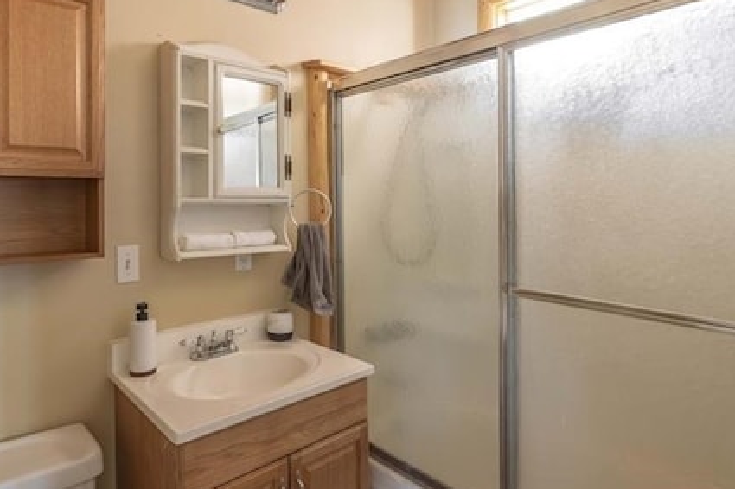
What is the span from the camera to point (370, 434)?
6.59 feet

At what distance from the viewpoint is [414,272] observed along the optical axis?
181 centimetres

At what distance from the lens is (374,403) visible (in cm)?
200

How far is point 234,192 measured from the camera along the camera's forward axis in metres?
1.47

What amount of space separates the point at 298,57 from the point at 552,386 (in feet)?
4.82

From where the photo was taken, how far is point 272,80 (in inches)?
61.4

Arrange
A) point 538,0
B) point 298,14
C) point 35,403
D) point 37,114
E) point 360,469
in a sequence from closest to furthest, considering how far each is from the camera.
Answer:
point 37,114, point 35,403, point 360,469, point 298,14, point 538,0

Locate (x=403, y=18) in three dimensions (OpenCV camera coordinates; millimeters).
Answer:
(174, -1165, 2251)

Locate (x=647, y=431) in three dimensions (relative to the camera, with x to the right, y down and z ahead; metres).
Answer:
(0.70, 0.47, 1.35)

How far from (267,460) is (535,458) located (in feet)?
2.75

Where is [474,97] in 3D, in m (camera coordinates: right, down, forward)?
(0.35, -0.51, 1.57)

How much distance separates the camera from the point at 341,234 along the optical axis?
6.68 ft

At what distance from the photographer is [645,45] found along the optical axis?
4.05ft

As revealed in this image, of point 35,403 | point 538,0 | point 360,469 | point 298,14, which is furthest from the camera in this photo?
point 538,0

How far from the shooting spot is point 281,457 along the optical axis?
123 cm

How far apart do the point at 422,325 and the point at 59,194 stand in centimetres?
134

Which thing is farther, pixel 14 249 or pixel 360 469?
pixel 360 469

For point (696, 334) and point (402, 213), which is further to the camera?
point (402, 213)

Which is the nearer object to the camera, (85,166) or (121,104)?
(85,166)

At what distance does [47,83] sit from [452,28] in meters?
2.00

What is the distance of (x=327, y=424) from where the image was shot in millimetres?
1353

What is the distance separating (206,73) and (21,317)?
2.99 ft

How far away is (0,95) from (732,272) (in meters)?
1.76
